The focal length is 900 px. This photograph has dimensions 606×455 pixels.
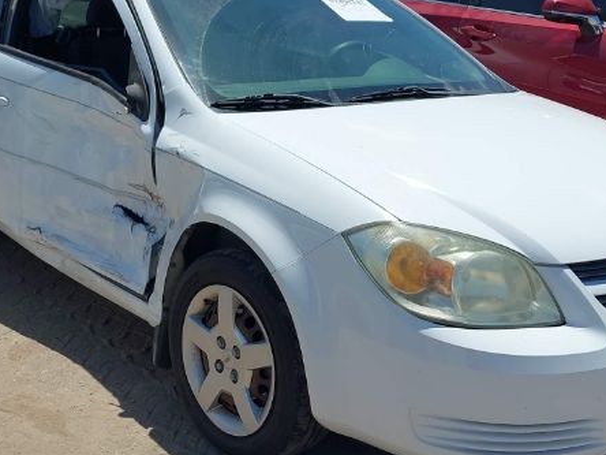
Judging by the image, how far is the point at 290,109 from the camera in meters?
3.00

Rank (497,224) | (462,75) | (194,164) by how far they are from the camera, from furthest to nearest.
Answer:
(462,75)
(194,164)
(497,224)

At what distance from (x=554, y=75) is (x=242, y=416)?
3460mm

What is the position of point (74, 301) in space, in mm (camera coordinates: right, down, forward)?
(-1055, 336, 4200)

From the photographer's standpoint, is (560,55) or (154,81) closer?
(154,81)

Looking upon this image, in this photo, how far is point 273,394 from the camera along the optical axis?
2637 mm

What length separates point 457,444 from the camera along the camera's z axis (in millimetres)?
2334

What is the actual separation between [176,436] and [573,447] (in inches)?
53.0

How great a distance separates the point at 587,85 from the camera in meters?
5.26

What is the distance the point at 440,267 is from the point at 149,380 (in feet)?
5.11

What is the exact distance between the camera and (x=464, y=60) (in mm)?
3854

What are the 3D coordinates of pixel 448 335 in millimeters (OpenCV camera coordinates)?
(365, 269, 2259)

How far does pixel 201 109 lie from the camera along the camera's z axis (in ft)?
9.67

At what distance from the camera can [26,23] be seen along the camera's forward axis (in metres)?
4.11

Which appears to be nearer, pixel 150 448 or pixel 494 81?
pixel 150 448

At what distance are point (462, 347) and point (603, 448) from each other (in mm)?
503

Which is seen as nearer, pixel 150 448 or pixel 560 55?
pixel 150 448

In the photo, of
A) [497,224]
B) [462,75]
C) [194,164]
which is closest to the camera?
[497,224]

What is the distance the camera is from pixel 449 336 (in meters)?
2.26

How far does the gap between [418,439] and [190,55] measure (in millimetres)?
1575

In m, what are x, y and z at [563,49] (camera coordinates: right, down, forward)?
(1.58, -1.08, 5.34)

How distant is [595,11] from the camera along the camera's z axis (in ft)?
16.5

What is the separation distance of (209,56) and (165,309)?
908mm
